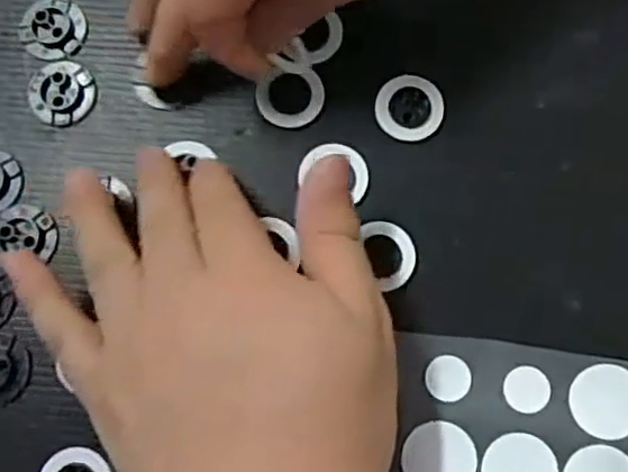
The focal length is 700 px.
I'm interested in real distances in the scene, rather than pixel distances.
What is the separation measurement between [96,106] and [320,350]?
15.9 cm

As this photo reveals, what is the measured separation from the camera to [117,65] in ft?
1.00

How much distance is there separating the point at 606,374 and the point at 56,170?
0.24 m

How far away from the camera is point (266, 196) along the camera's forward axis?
289 mm

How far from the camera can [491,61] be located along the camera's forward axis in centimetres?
30.1

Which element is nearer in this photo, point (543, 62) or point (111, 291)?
point (111, 291)

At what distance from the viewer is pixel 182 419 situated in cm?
20.3

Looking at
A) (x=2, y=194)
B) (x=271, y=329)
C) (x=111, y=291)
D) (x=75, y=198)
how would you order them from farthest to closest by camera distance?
(x=2, y=194) > (x=75, y=198) > (x=111, y=291) > (x=271, y=329)

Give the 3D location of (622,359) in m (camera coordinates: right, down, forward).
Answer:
(0.120, 0.048, 0.269)

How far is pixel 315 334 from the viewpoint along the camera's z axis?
0.21 metres

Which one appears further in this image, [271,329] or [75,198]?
[75,198]

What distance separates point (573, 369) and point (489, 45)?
0.14 metres

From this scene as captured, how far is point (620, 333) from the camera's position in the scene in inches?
10.71

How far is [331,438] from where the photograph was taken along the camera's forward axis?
0.20 meters

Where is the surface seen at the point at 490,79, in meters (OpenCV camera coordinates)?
(0.077, -0.068, 0.300)

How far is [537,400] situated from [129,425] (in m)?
0.15

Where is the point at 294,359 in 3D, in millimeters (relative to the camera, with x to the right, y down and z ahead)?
(-6, 36, 206)

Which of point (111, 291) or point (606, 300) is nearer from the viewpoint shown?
point (111, 291)

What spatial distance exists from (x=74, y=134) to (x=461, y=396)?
19.3cm

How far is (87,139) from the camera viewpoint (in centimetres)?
29.9

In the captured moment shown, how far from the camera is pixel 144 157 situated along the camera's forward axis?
0.28m

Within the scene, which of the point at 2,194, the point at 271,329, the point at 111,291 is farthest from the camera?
the point at 2,194

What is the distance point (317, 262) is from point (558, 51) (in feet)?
0.51
